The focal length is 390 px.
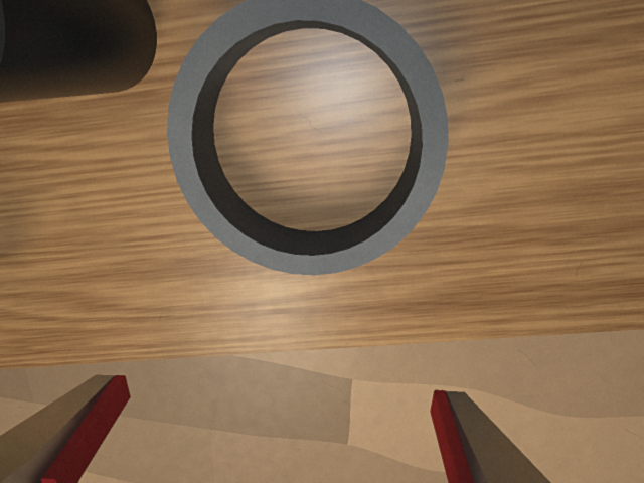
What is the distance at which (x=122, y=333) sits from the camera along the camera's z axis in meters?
0.19

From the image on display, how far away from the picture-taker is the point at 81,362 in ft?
0.67

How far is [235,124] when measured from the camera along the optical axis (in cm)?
15.1

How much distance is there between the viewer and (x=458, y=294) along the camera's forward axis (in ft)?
0.57

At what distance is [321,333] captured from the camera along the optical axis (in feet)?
0.61

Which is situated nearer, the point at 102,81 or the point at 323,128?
the point at 102,81

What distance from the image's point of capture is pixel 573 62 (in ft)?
0.45

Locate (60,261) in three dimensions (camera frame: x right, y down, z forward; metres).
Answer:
(-0.119, 0.009, 0.179)

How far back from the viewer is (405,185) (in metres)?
0.14

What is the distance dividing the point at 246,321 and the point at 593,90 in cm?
16.8

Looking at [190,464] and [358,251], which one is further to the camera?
[190,464]

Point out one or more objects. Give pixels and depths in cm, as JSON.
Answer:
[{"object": "cylinder", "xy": [73, 47], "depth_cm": 10.0}]

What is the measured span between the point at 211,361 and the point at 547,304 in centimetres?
16.2

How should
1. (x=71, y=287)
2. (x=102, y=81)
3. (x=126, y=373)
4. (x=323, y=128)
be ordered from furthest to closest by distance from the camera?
(x=126, y=373)
(x=71, y=287)
(x=323, y=128)
(x=102, y=81)

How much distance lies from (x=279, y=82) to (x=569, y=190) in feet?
0.39

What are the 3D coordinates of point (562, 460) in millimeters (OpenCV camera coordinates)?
(131, 119, 215)

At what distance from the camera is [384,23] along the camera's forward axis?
0.374 feet

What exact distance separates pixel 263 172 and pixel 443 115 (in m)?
0.07
